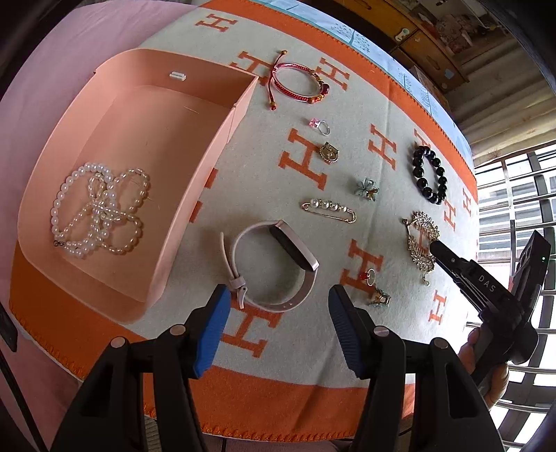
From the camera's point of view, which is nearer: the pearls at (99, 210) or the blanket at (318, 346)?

The pearls.

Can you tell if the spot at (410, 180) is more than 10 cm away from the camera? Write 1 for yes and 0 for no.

1

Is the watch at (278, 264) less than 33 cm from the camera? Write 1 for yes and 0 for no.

1

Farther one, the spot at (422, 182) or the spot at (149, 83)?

The spot at (422, 182).

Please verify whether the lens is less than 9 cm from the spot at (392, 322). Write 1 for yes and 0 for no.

0

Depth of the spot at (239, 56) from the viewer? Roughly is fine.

Approximately 17 cm.

